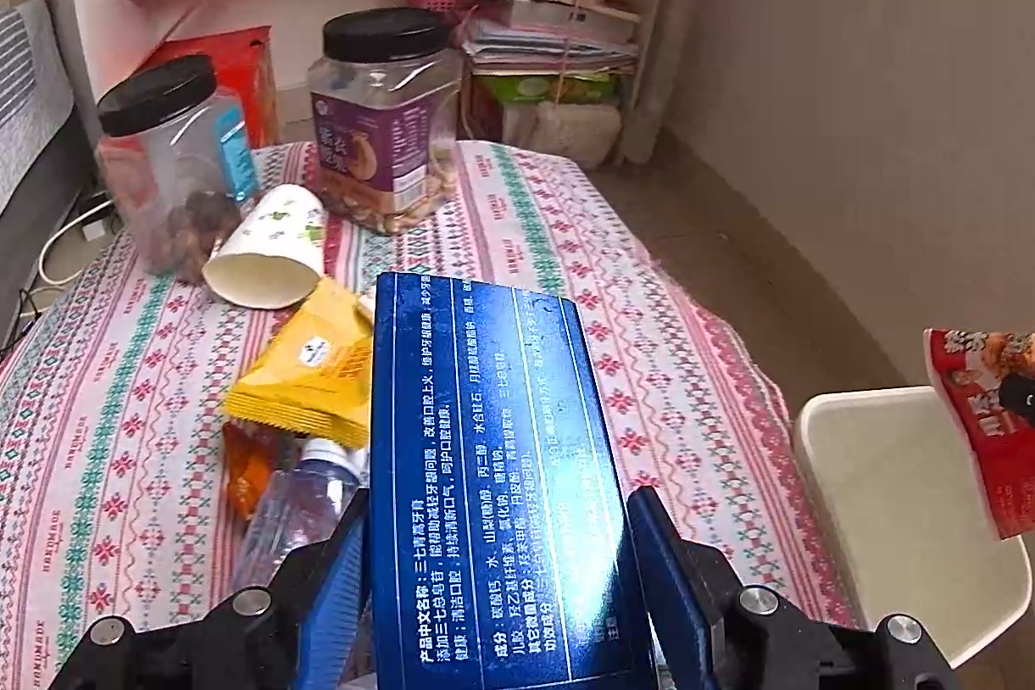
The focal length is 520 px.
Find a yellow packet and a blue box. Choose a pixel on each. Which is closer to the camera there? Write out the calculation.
Yellow packet: at (311, 381), depth ≈ 25.8 cm
Blue box: at (504, 573), depth ≈ 10.0 cm
Comparison: 10.0 < 25.8
Closer: blue box
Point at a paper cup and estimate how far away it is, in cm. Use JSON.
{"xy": [269, 263], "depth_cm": 31.3}
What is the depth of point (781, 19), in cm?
63.8
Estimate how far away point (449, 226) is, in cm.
41.5
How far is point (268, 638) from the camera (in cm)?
6.8
